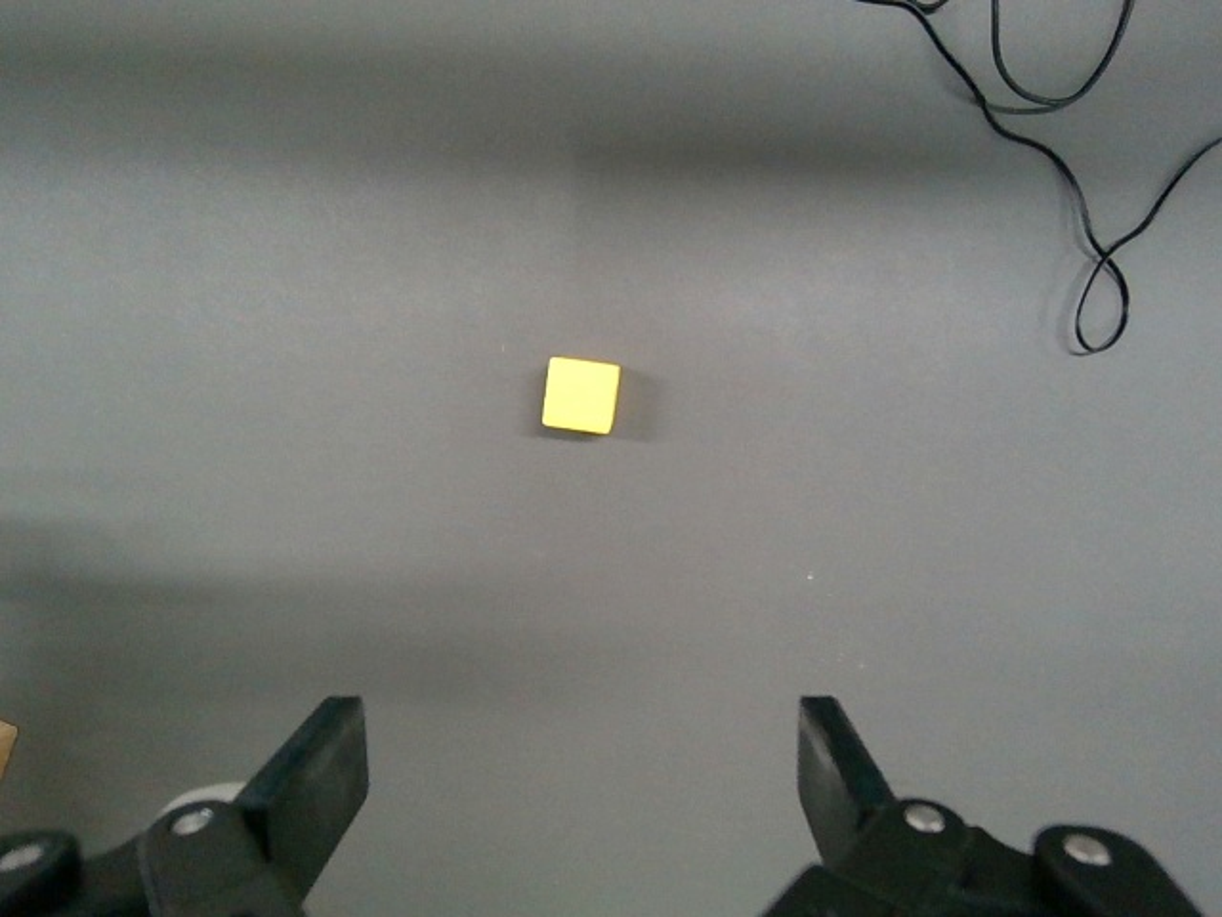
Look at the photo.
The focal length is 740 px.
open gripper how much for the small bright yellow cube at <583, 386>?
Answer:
~2.0in
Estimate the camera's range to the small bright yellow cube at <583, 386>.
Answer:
~21.3in
